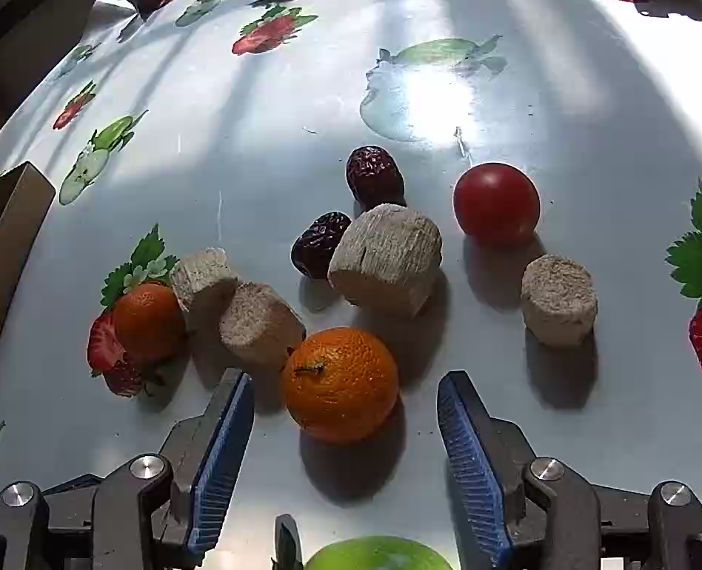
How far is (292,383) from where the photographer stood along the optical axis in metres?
0.13

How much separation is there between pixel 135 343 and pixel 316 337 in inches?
3.40

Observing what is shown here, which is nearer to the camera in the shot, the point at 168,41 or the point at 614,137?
the point at 614,137

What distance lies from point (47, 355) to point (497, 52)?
0.31 metres

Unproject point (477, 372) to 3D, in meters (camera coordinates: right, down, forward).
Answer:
(0.041, 0.028, 0.141)

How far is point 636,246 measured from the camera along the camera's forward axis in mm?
140

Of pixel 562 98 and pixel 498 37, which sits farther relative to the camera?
pixel 498 37

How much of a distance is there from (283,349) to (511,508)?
104 mm

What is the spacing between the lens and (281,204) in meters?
0.21

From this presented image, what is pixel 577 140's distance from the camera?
17.1cm

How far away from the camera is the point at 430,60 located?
0.757 ft

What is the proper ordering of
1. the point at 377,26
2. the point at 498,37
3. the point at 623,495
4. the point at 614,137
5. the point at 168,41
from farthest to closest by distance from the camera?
the point at 168,41, the point at 377,26, the point at 498,37, the point at 614,137, the point at 623,495

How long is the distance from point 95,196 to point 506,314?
0.919ft

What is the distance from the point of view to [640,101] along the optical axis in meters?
0.17

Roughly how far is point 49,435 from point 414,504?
183 mm

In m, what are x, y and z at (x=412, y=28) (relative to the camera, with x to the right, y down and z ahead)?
(0.040, -0.163, 0.255)

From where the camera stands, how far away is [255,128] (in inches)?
9.82

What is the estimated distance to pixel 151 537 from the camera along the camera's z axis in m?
0.06

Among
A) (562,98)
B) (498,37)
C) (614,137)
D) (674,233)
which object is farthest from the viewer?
(498,37)

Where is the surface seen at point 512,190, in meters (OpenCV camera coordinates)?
(0.053, -0.031, 0.141)

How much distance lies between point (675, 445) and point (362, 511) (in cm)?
9.9

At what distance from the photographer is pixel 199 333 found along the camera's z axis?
187 mm

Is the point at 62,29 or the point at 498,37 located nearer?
the point at 498,37
